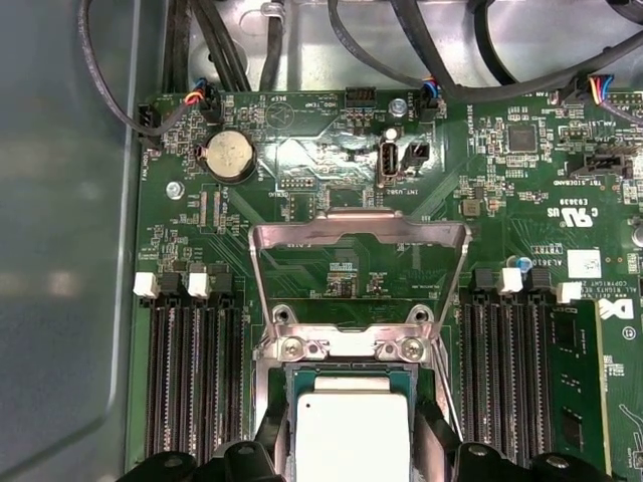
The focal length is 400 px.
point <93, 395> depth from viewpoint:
6 inches
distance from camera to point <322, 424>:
6 inches
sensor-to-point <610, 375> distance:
6 inches
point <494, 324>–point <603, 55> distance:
5 inches
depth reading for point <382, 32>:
7 inches
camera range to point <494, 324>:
6 inches
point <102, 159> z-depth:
6 inches
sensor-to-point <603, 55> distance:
6 inches
